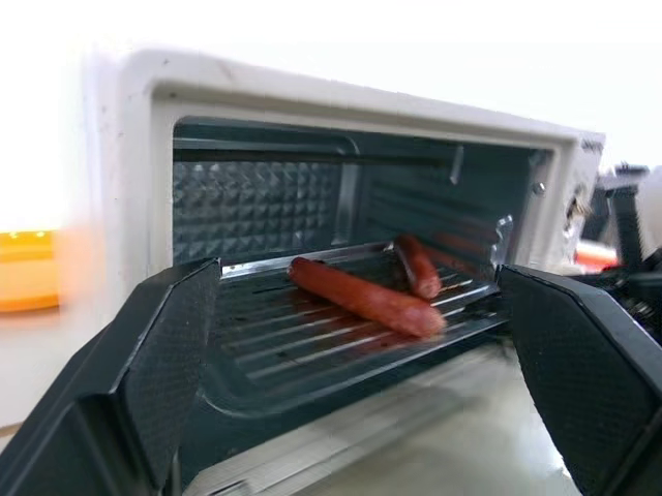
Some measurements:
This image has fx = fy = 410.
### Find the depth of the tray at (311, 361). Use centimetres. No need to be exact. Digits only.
25

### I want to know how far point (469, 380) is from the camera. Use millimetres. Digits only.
332

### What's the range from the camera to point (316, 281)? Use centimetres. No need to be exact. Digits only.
33

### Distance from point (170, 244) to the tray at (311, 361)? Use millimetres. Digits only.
141

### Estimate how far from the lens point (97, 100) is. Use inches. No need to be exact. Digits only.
5

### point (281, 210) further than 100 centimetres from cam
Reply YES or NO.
NO

